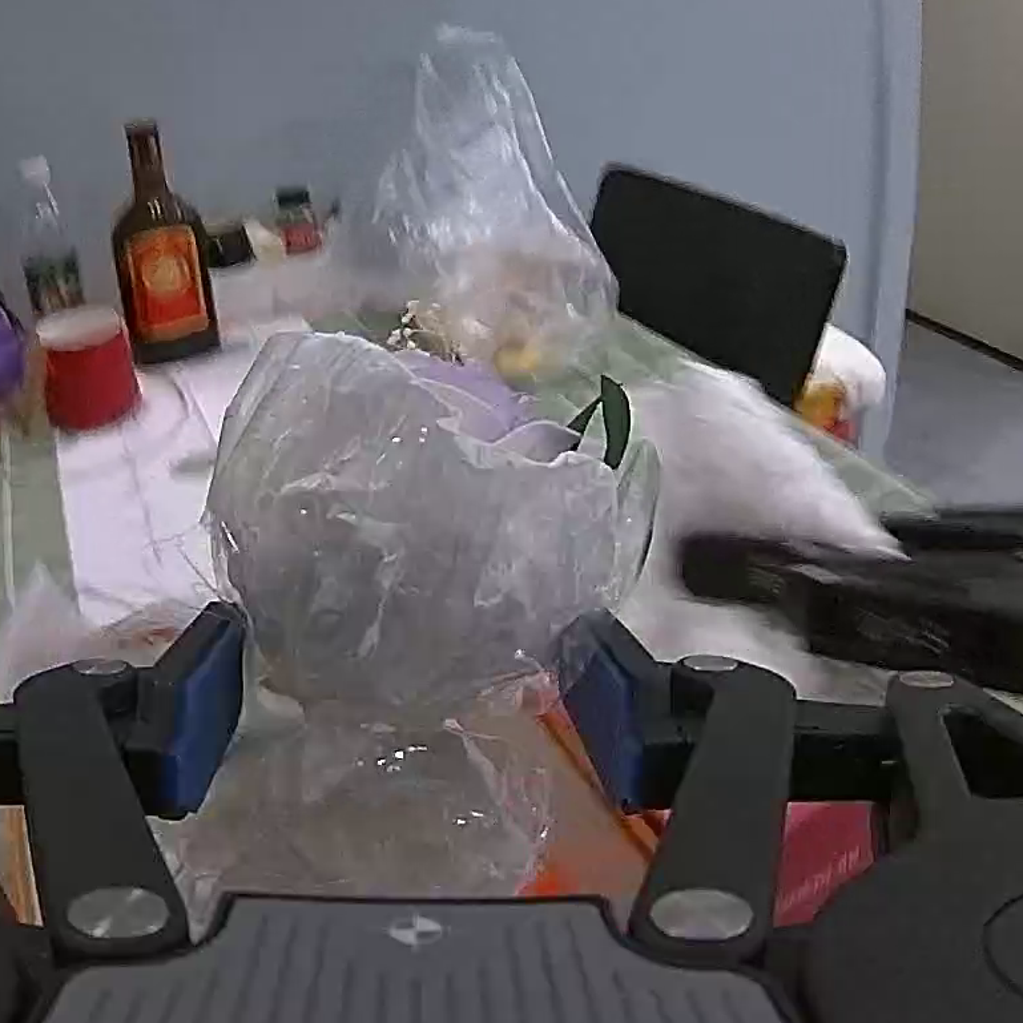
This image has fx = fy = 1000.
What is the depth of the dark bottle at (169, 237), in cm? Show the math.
Physical size ≈ 9.4 cm
Edge pixels: (112, 248), (204, 232)
Size in the image = sqrt((204 - 112)^2 + (248 - 232)^2) = 93 px
Depth = focal length * physical size / size in the image = 1000 * 9.4 / 93 = 101.1 cm
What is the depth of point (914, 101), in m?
1.56
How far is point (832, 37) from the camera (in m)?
1.45
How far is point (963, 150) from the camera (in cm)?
253.6
